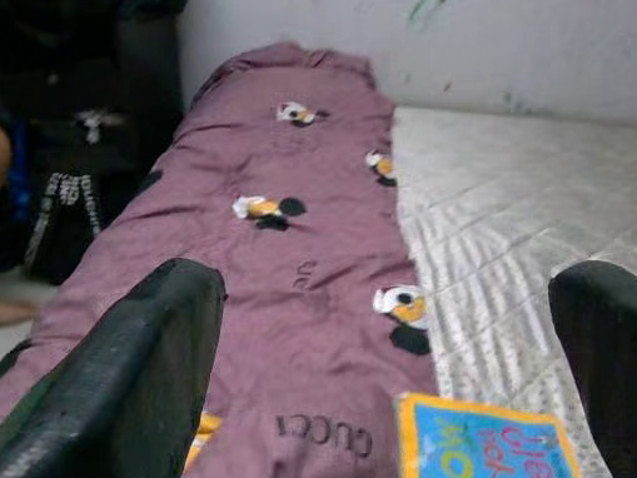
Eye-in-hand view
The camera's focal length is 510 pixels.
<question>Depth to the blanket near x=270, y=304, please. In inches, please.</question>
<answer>24.4 in.</answer>
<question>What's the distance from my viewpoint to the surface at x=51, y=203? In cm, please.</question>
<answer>Somewhere near 119.6 cm.</answer>
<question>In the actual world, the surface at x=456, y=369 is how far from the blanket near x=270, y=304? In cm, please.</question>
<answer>Close to 23.0 cm.</answer>
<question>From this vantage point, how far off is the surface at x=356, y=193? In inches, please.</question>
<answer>That's 35.9 in.</answer>
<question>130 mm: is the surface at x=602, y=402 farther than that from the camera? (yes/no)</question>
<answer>no</answer>
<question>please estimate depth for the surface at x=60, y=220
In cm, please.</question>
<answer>122.2 cm from the camera.</answer>
